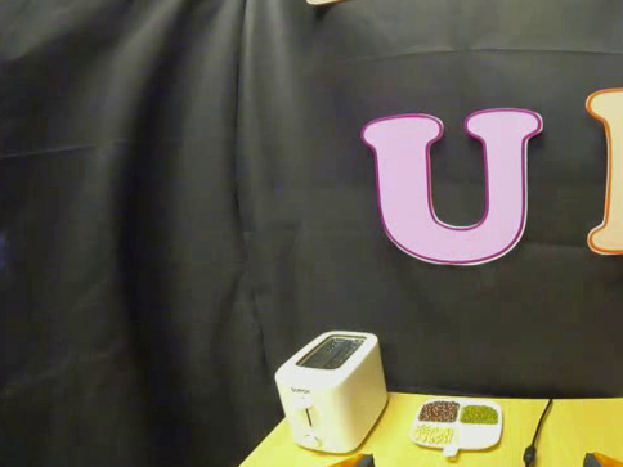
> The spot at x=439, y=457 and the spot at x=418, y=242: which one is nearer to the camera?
spot at x=439, y=457
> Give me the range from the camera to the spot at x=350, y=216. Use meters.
0.747
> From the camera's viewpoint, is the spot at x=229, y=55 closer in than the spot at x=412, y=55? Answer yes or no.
No.
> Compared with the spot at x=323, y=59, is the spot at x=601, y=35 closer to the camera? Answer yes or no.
Yes.
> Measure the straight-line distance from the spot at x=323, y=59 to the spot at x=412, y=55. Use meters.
0.179
